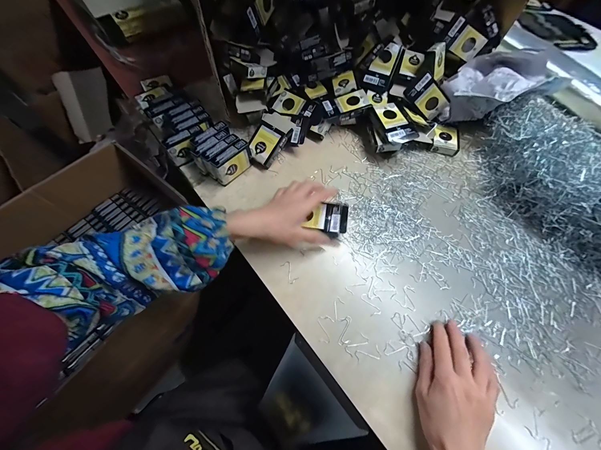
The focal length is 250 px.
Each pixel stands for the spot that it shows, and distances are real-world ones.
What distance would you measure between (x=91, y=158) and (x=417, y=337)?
711mm

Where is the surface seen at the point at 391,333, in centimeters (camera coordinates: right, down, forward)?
(13.0, 15.5, 36.3)

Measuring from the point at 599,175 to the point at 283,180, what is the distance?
48.1 cm

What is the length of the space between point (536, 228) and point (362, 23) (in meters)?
0.522

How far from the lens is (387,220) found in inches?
17.50

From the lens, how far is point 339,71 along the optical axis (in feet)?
1.778

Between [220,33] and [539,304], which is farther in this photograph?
[220,33]

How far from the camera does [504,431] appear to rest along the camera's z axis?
1.040ft

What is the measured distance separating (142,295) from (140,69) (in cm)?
61.4

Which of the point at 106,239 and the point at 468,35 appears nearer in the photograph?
the point at 106,239

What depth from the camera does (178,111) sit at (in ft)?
1.578

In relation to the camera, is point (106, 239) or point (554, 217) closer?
point (106, 239)

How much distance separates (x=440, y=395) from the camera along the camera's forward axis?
0.953 feet

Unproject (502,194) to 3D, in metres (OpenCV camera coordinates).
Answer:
(0.371, -0.056, 0.468)

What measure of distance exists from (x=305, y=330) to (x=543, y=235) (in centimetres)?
43.0

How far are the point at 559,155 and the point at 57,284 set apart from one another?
0.664 m

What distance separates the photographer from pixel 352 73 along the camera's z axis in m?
0.536

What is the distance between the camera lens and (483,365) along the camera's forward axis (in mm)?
318

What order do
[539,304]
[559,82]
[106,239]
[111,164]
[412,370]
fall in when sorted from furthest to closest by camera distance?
[111,164], [559,82], [539,304], [412,370], [106,239]

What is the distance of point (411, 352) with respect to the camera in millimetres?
351

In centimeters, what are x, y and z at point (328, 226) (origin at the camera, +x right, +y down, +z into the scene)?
(4.5, 0.3, 40.9)

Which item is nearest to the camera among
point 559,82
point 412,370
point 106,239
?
point 106,239

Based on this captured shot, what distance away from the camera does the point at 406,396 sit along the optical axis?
32.7cm
